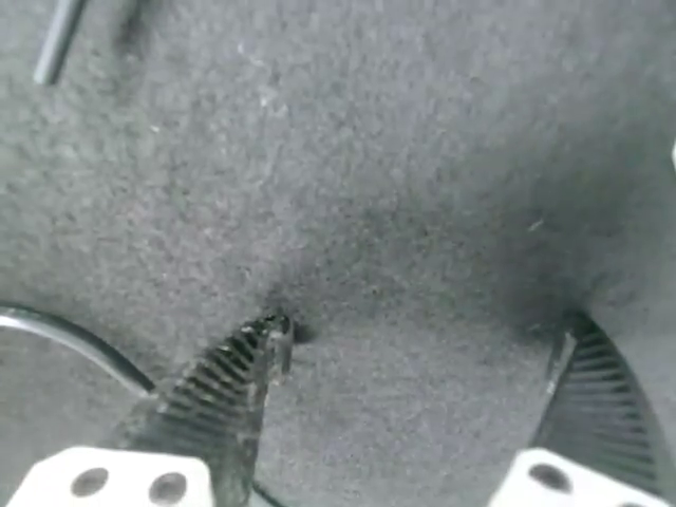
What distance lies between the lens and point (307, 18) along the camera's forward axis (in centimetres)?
8.0

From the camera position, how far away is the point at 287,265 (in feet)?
0.337

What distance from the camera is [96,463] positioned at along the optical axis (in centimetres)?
7.0

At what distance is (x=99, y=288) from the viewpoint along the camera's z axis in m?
0.111

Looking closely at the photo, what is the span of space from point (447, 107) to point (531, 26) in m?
0.019

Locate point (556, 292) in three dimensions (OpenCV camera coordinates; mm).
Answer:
(48, 10, 103)

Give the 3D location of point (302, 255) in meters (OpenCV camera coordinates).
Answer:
(-0.006, 0.002, 0.101)

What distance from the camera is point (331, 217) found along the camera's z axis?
9.6 cm

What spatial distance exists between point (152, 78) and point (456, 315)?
78mm

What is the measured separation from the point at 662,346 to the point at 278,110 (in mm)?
104

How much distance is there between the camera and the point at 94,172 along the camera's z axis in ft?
0.313

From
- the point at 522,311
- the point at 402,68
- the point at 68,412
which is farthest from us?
the point at 68,412

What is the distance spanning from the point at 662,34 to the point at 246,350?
9.5 cm

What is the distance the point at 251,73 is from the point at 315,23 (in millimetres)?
14

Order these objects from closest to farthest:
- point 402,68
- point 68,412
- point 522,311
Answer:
1. point 402,68
2. point 522,311
3. point 68,412

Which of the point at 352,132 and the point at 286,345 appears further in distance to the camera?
the point at 286,345

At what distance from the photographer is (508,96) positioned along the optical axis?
0.084 m

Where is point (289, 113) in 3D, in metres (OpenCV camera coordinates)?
(-0.008, -0.024, 0.087)

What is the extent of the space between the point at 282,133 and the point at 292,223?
1.8 cm

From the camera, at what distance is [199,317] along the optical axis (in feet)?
0.373

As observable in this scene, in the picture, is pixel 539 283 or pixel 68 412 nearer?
pixel 539 283

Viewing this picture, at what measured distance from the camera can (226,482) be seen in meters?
0.076
